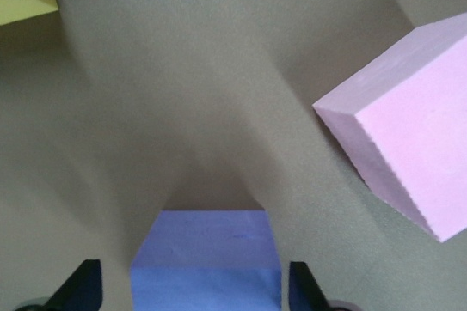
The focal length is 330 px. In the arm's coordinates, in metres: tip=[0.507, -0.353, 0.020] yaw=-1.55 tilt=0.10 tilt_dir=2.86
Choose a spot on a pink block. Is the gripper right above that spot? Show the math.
Pink block: at (420, 143)
Where the gripper would land: (195, 281)
Error right in the picture ≈ 0.084 m
Error up in the picture ≈ 0.072 m
Picture right, in the arm's axes = (cos(yaw), sin(yaw)) = (cos(-1.55), sin(-1.55)) = (0.021, -1.000)
Picture up, in the arm's axes = (-sin(yaw), cos(yaw)) = (1.000, 0.021)
Move = error right × picture right + error up × picture up = 0.084 × (0.021, -1.000) + 0.072 × (1.000, 0.021) = (0.074, -0.082) m
Target = tip + move = (0.507, -0.353) + (0.074, -0.082) = (0.581, -0.435) m
Distance to move = √(0.074² + (-0.082)²) = 0.110 m
Lined up (within 0.02 m)? 0.110 ≥ 0.02, so no
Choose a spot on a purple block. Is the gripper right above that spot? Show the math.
Purple block: at (205, 246)
Where the gripper would land: (195, 281)
Error right in the picture ≈ 0.007 m
Error up in the picture ≈ 0.026 m
Picture right, in the arm's axes = (cos(yaw), sin(yaw)) = (cos(-1.55), sin(-1.55)) = (0.021, -1.000)
Picture up, in the arm's axes = (-sin(yaw), cos(yaw)) = (1.000, 0.021)
Move = error right × picture right + error up × picture up = 0.007 × (0.021, -1.000) + 0.026 × (1.000, 0.021) = (0.026, -0.006) m
Target = tip + move = (0.507, -0.353) + (0.026, -0.006) = (0.533, -0.359) m
Distance to move = √(0.026² + (-0.006)²) = 0.027 m
Lined up (within 0.02 m)? 0.027 ≥ 0.02, so no
